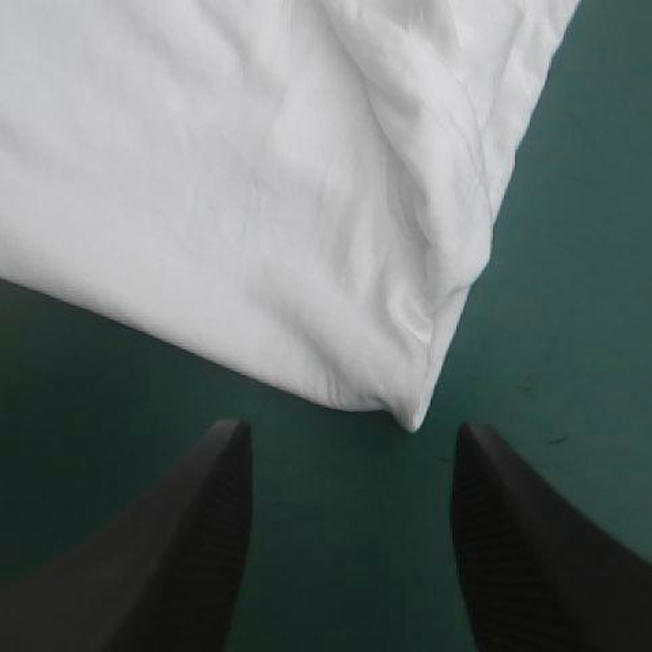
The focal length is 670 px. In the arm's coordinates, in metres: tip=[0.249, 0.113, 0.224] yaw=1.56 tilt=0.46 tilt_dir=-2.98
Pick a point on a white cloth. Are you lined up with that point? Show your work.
White cloth: pixel (262, 182)
Where the gripper would land: (375, 411)
Error right in the picture ≈ -0.047 m
Error up in the picture ≈ 0.089 m
Picture right, in the arm's axes = (cos(yaw), sin(yaw)) = (cos(1.56), sin(1.56)) = (0.011, 1.000)
Picture up, in the arm's axes = (-sin(yaw), cos(yaw)) = (-1.000, 0.011)
Move = error right × picture right + error up × picture up = -0.047 × (0.011, 1.000) + 0.089 × (-1.000, 0.011) = (-0.090, -0.046) m
Target = tip + move = (0.249, 0.113) + (-0.090, -0.046) = (0.159, 0.067) m
Distance to move = √((-0.090)² + (-0.046)²) = 0.101 m
Lined up (within 0.02 m)? 0.101 ≥ 0.02, so no
